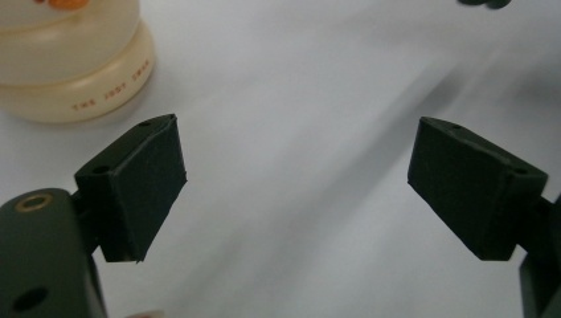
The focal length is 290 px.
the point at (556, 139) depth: 224 mm.
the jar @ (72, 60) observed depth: 140 mm.
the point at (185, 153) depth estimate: 180 mm.
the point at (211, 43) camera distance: 229 mm.
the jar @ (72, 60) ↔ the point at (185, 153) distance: 74 mm.
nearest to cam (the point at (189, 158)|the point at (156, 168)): The point at (156, 168).
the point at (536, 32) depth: 290 mm.
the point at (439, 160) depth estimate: 85 mm.
